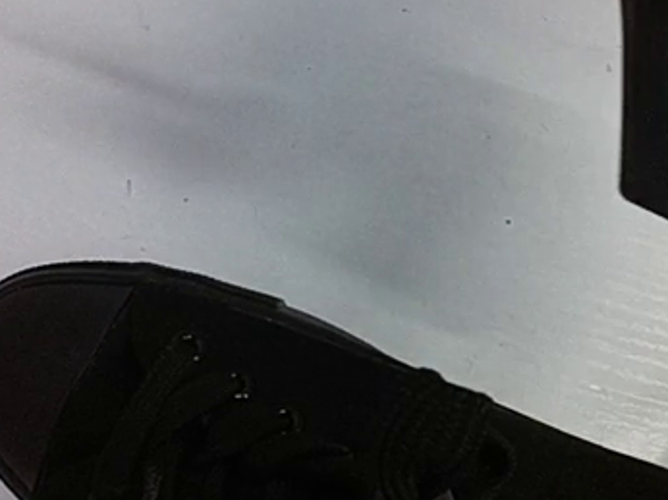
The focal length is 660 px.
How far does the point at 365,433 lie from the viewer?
155mm

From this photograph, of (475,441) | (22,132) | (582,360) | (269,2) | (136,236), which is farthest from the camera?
(269,2)

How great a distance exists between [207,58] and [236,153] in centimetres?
5.0

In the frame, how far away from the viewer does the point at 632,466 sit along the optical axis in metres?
0.148

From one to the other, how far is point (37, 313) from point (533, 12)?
0.743ft

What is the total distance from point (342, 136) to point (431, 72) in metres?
0.046

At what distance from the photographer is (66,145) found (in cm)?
24.8

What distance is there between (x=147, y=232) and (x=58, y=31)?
0.120 meters

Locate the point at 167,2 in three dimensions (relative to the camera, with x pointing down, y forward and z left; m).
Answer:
(-0.109, 0.277, 0.078)

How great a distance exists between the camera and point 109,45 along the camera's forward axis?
26.9 centimetres

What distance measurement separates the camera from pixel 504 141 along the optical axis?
235 millimetres

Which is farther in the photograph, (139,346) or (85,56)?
(85,56)

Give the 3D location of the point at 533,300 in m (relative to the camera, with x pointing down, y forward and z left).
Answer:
(0.017, 0.209, -0.065)

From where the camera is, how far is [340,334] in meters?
0.180

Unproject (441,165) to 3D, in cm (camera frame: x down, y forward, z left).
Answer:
(-3.0, 23.2, -3.8)

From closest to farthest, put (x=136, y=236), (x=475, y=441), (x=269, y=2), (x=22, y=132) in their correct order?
(x=475, y=441), (x=136, y=236), (x=22, y=132), (x=269, y=2)

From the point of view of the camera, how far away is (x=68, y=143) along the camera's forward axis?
0.814ft

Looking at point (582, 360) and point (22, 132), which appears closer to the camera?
point (582, 360)

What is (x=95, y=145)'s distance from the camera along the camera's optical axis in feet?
0.809

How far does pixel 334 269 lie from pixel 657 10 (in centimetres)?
14.0

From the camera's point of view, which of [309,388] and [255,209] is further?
[255,209]

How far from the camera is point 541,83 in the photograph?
24.5cm

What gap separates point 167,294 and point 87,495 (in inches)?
2.31
